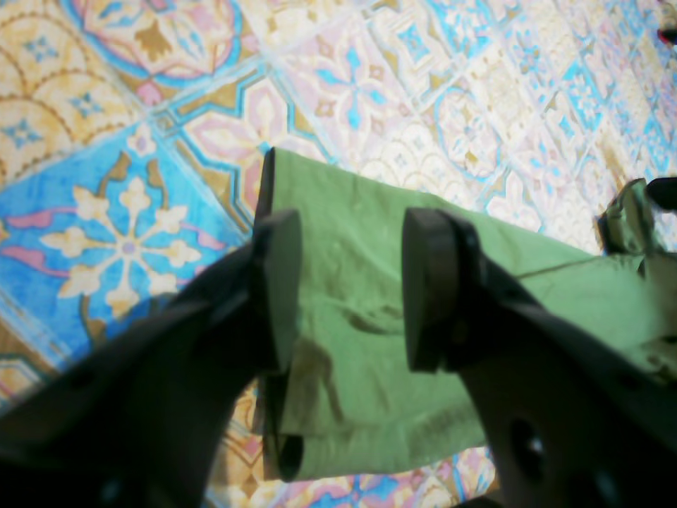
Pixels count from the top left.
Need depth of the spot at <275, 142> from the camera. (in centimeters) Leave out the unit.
23
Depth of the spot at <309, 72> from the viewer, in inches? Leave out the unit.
10
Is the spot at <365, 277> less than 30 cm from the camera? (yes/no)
yes
